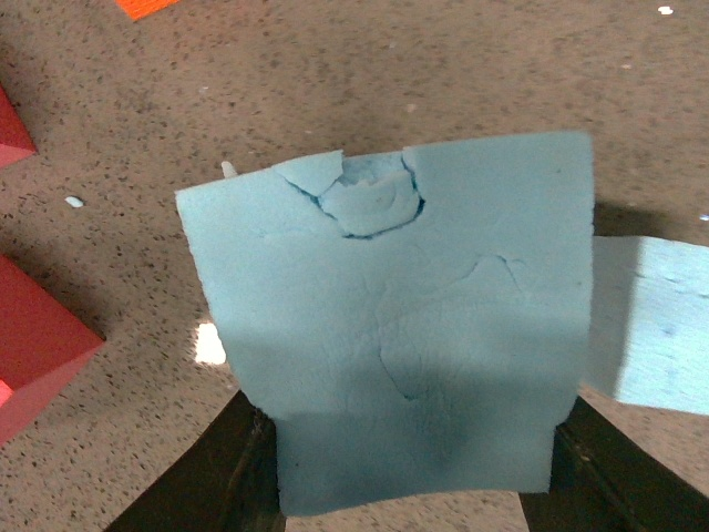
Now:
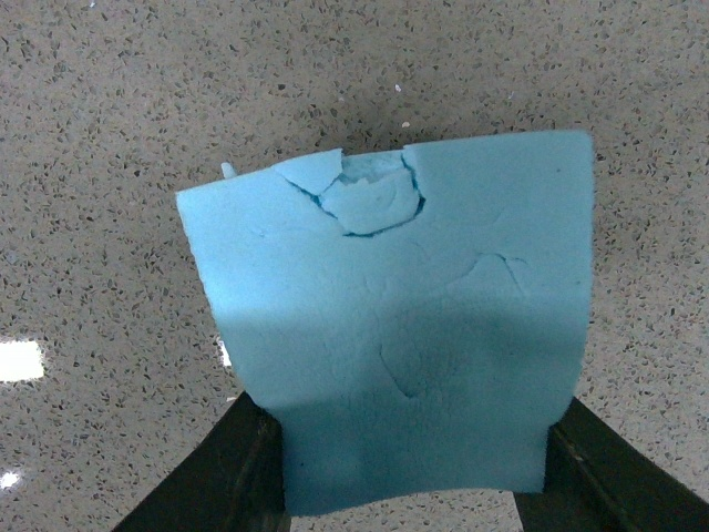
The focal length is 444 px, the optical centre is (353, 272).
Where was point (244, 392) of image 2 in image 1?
on the gripper
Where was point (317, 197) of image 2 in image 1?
moved
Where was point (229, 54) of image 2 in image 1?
[497, 114]
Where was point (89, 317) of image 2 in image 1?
hidden
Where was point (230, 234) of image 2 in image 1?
moved
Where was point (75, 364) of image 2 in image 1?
hidden
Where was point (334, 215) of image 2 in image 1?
moved
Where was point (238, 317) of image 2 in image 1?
moved
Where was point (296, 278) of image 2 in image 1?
moved
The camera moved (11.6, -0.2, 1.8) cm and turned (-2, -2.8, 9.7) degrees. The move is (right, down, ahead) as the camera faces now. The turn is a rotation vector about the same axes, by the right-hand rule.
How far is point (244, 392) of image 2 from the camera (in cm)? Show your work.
Match in image 1: it moves with the camera, so can't triangulate
Depth ≈ 7.8 cm
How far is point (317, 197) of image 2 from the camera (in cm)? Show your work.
Match in image 1: it moved, so can't triangulate
Depth ≈ 6.8 cm
